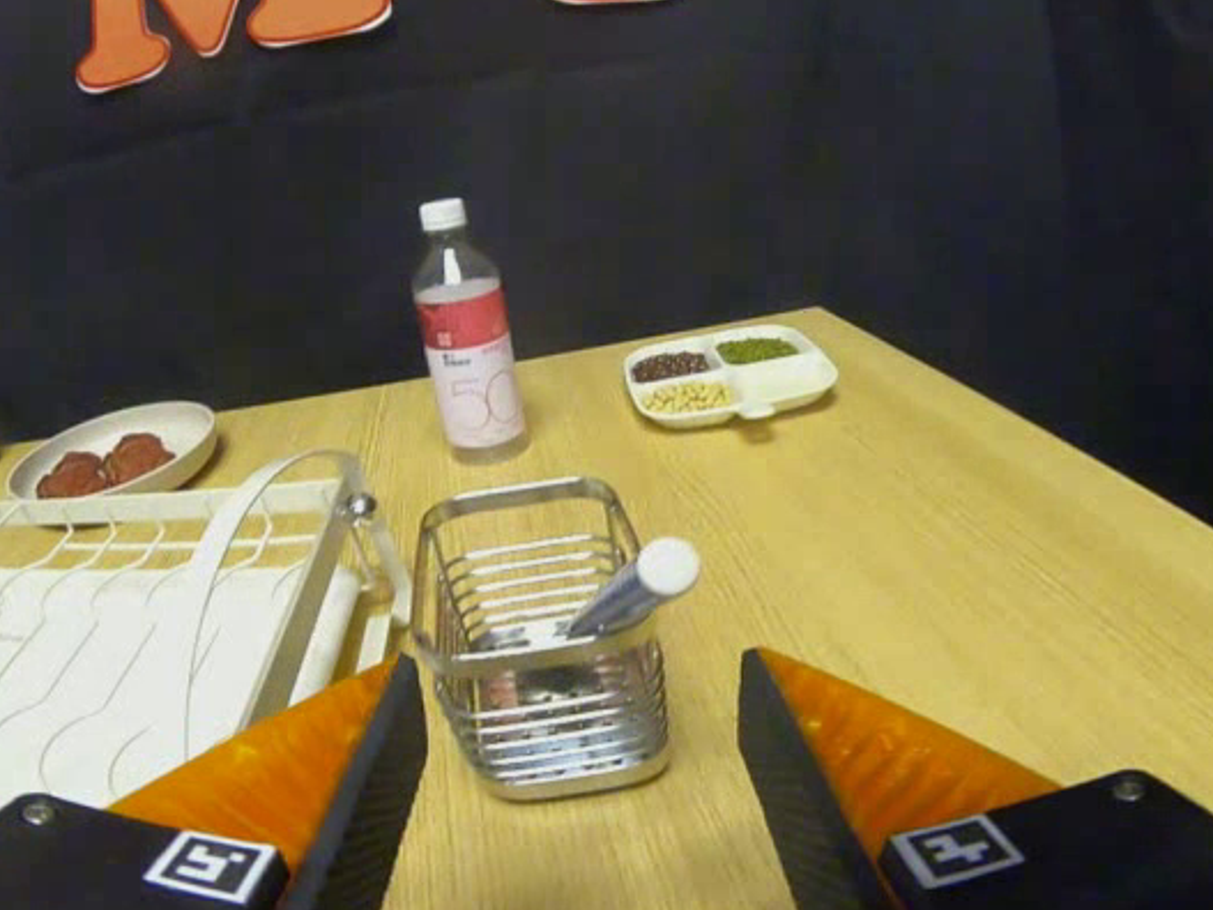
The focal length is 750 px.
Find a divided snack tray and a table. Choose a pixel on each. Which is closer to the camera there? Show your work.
Divided snack tray: at (730, 376), depth ≈ 52.2 cm
Table: at (1030, 607), depth ≈ 26.0 cm
Comparison: 26.0 < 52.2
Answer: table
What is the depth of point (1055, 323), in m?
0.807
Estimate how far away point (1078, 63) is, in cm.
66.5
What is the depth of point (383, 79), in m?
0.654
